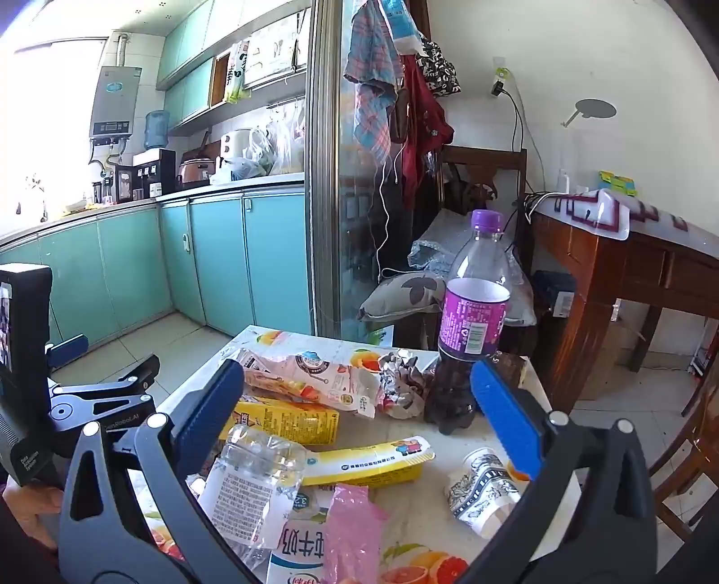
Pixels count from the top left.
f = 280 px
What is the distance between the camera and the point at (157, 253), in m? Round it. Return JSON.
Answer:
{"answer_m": 1.36}
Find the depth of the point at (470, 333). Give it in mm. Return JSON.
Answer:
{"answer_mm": 230}
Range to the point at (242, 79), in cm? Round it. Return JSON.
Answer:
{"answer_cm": 109}
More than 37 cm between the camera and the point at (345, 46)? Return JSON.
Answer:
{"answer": true}
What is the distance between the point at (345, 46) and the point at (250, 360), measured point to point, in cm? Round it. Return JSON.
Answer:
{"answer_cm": 73}
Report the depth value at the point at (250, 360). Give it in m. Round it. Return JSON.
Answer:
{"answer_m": 0.27}
